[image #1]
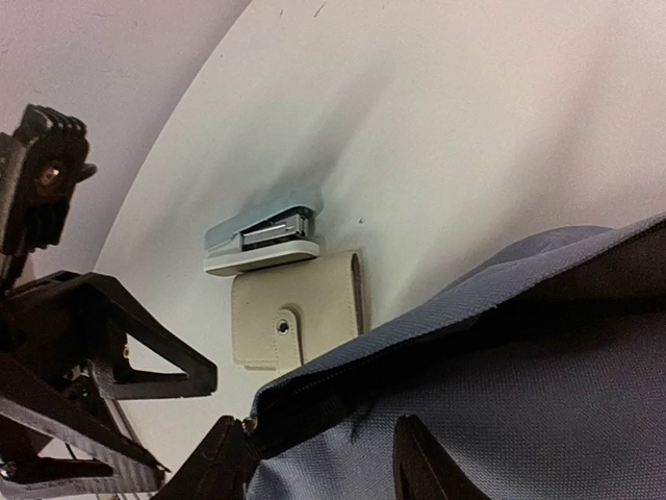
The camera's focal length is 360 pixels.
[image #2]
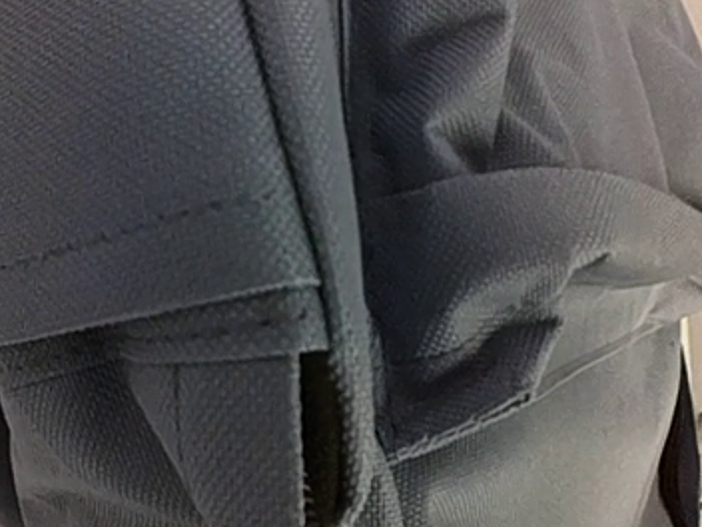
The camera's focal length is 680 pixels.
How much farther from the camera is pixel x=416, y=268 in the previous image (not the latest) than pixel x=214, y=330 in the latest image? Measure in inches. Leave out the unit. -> 6.0
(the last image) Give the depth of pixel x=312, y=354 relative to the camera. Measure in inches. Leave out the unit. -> 3.0
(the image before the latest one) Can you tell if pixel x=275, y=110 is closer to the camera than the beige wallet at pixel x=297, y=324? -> no
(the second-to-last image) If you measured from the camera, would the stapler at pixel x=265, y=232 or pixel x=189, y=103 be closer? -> stapler at pixel x=265, y=232
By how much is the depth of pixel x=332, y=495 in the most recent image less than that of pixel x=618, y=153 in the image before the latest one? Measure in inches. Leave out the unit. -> 3.7
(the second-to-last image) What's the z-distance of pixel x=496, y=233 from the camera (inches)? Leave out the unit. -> 8.1
